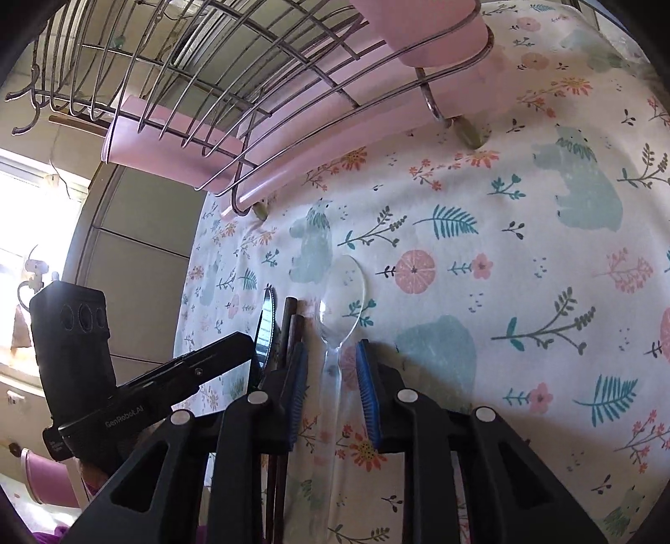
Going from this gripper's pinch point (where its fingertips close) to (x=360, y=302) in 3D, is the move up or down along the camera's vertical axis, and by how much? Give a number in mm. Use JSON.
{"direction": "up", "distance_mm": 27}

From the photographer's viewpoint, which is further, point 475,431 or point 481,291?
point 481,291

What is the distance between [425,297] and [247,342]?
115 mm

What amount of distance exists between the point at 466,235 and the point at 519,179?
41 mm

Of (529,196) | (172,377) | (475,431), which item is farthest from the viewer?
(172,377)

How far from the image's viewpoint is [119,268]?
582mm

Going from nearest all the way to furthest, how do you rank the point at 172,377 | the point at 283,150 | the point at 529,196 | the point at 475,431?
1. the point at 475,431
2. the point at 529,196
3. the point at 172,377
4. the point at 283,150

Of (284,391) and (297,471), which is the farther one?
(297,471)

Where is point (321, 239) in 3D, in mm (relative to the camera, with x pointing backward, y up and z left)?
(-165, 30, 8)

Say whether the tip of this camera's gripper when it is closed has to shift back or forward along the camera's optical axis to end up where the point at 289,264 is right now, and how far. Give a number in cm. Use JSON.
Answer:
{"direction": "forward", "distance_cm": 5.1}

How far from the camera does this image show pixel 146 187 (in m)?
0.643

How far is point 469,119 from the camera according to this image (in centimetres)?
11.0

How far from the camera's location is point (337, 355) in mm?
134

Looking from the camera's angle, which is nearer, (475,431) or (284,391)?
(475,431)

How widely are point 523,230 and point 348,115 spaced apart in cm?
10.6

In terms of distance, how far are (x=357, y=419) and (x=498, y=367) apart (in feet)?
0.234

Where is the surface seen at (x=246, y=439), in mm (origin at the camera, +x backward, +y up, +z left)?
(-60, -43, 24)

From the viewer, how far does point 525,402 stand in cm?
6.9

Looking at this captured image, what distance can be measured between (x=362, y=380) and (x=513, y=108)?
16.6 centimetres

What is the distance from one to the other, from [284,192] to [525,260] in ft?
0.615

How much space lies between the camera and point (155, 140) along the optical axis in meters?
0.140

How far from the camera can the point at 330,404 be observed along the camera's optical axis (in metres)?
0.127

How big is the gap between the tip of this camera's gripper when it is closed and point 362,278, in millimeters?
43

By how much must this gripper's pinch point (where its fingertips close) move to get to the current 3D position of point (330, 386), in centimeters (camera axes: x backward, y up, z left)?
(-0.3, -1.8, 0.3)

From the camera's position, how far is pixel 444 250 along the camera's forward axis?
11.0 cm

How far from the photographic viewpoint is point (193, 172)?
182mm

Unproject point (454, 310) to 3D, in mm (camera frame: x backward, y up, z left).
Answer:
(-100, -11, -51)
